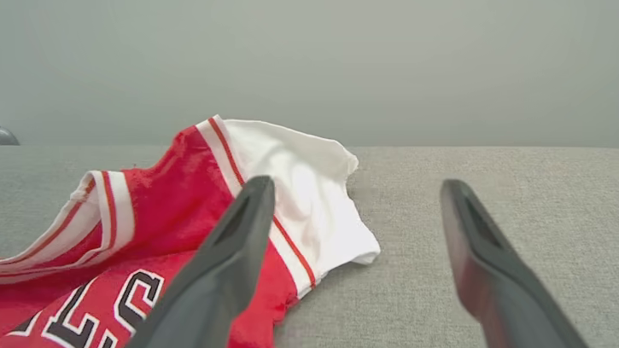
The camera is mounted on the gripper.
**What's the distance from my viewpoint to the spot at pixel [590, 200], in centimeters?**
33.6 cm

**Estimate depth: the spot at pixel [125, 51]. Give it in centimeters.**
63.1 cm

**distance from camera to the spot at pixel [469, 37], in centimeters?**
50.7 cm

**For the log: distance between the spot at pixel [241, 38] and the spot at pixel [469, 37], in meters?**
0.303 m

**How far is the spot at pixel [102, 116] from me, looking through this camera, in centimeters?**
71.7 cm

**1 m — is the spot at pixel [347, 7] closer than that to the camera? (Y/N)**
Y

